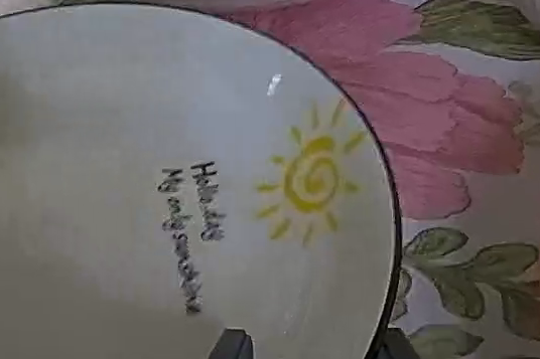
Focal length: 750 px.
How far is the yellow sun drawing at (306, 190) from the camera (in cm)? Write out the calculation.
Actual size: about 3.6 cm
Edge pixels: (282, 238), (349, 107)
Apparent size = sqrt((349 - 282)^2 + (238 - 107)^2) = 147 px
Depth = focal length * actual size / apparent size = 750 * 3.6 / 147 = 18.4 cm
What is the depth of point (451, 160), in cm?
24.2
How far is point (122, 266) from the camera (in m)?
0.19
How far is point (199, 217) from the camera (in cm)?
19.6
